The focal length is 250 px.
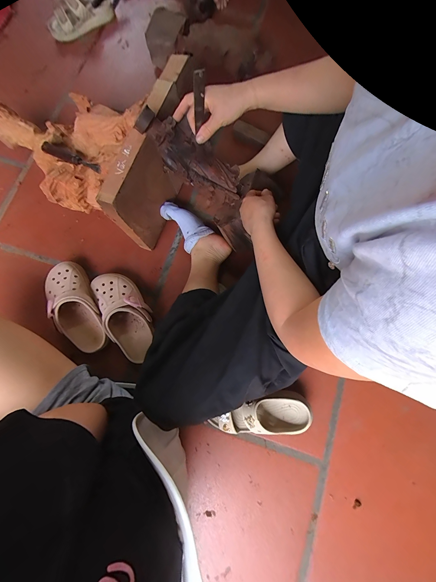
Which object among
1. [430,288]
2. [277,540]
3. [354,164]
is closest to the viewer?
[430,288]

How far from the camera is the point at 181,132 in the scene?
1.619 feet

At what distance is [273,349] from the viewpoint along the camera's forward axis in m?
0.40

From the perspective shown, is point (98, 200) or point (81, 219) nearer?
point (98, 200)

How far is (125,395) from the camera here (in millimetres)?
563

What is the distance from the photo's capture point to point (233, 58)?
29.85 inches

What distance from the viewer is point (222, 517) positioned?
22.95 inches

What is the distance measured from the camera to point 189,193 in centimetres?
74.1

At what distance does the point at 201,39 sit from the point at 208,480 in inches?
47.54

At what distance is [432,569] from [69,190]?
116.3 centimetres

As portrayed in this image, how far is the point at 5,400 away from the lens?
478 millimetres

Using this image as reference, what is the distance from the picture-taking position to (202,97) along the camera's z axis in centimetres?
42.9

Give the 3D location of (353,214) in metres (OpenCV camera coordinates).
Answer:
(0.095, -0.054, 0.172)

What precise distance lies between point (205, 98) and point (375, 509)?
928 mm

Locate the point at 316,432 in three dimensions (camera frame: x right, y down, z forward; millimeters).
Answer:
(238, 341, 612)

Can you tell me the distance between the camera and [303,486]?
23.20 inches

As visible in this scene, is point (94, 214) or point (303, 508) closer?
point (303, 508)

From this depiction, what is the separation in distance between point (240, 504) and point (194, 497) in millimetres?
107

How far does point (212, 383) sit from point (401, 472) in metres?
0.57

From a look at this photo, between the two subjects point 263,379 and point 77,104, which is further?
point 77,104

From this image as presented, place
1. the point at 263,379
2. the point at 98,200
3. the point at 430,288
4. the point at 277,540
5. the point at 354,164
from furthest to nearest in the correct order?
the point at 277,540 → the point at 98,200 → the point at 263,379 → the point at 354,164 → the point at 430,288

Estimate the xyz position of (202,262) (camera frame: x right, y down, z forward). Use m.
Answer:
(-0.039, -0.073, 0.625)

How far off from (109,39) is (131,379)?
1.13 meters
